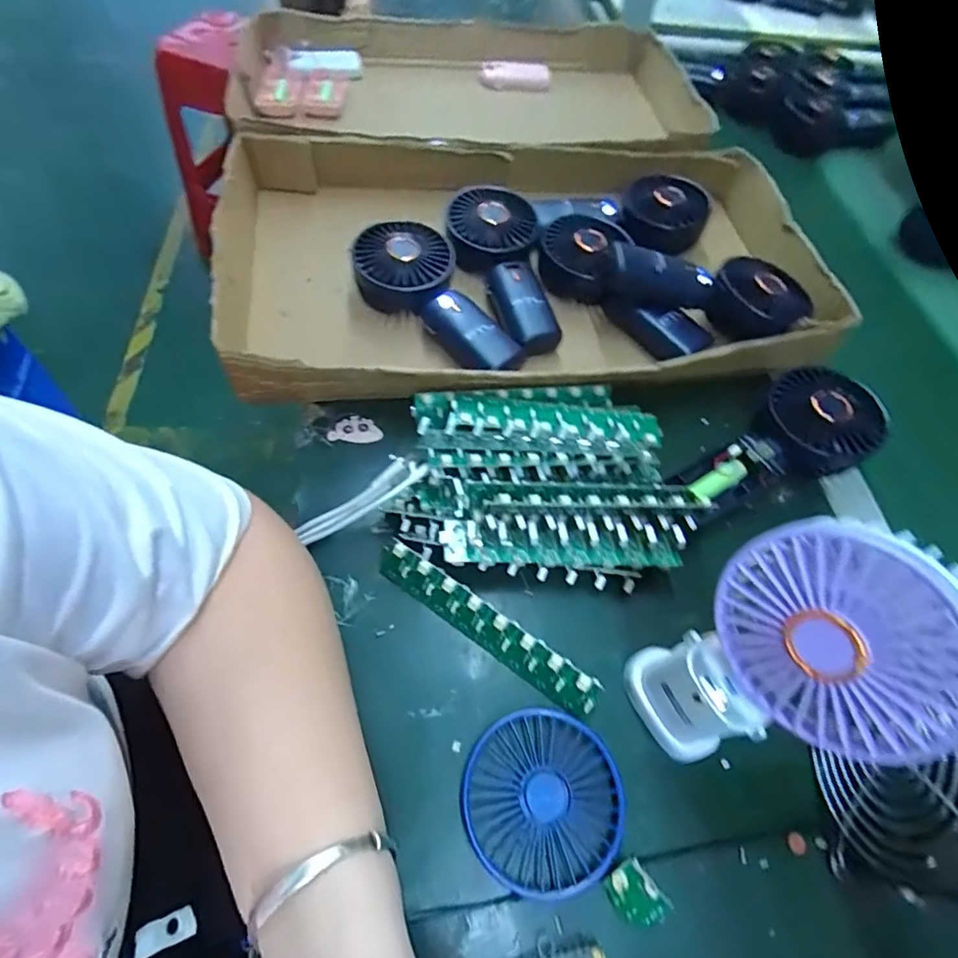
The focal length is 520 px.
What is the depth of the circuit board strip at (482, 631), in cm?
32.7
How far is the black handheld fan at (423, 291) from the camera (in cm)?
45.7
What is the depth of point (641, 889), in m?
0.262
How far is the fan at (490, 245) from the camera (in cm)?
48.4
